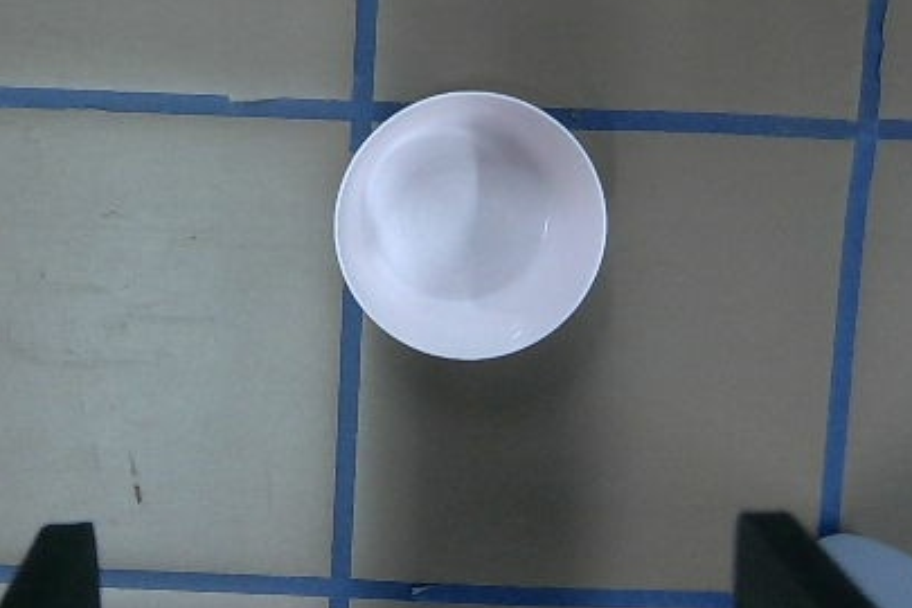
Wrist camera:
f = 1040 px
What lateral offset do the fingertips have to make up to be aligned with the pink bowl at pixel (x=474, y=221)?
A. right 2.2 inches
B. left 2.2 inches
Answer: A
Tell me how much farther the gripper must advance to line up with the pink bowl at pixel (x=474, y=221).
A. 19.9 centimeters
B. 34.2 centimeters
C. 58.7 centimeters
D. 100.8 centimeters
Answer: B
